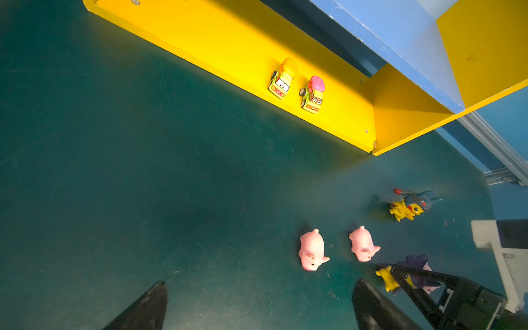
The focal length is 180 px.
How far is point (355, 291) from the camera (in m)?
0.090
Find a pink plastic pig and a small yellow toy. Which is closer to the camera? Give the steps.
Pink plastic pig: at (312, 243), depth ~ 23.6 cm
Small yellow toy: at (391, 284), depth ~ 27.8 cm
Depths: 23.6 < 27.8
Closer: pink plastic pig
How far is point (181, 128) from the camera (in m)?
0.228
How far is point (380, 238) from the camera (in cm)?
32.2
